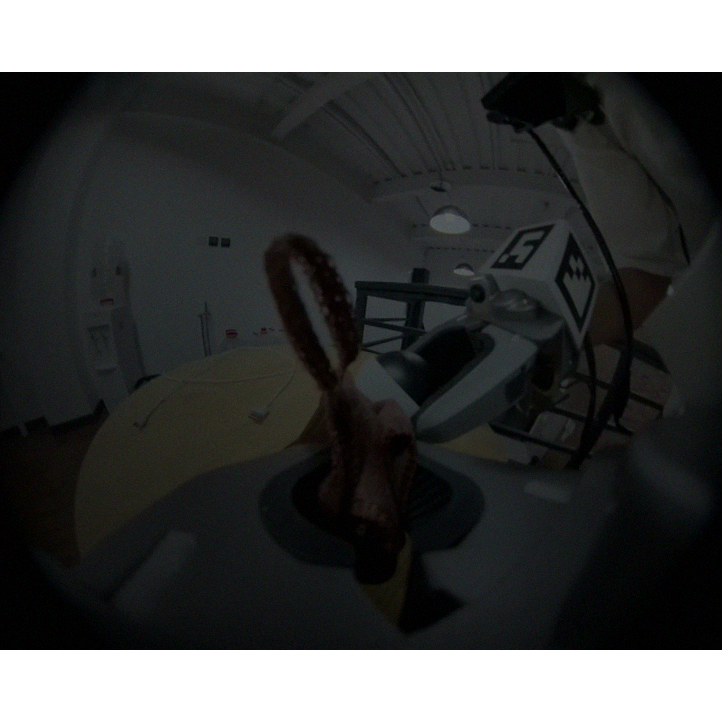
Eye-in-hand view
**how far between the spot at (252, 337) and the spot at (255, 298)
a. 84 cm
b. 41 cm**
b.

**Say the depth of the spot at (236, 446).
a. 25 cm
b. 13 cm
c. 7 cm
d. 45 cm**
b.

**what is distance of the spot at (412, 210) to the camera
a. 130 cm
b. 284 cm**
b.

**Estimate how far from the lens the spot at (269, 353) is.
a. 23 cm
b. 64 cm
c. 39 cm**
c.

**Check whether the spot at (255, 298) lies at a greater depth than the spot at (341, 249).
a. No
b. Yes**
a.

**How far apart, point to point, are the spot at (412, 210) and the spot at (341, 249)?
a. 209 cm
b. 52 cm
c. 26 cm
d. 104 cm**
a.

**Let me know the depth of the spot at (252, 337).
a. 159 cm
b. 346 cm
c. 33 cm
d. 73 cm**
a.

